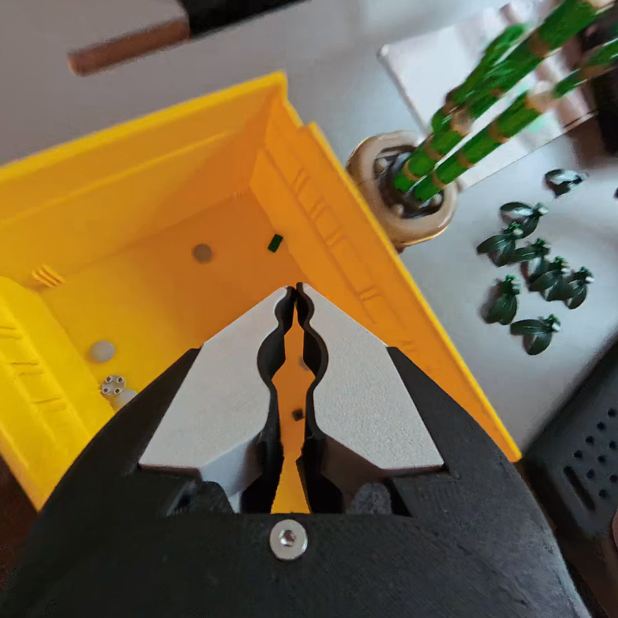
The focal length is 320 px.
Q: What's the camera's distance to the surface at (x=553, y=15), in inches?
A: About 6 in.
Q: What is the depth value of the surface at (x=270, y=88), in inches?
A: About 8 in.
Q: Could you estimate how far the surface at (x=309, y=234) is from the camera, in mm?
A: About 251 mm.
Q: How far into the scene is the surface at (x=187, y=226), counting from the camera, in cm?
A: About 26 cm.
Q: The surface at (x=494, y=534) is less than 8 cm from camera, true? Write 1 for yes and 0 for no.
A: 1
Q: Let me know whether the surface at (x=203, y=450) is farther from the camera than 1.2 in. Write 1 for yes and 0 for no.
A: 1
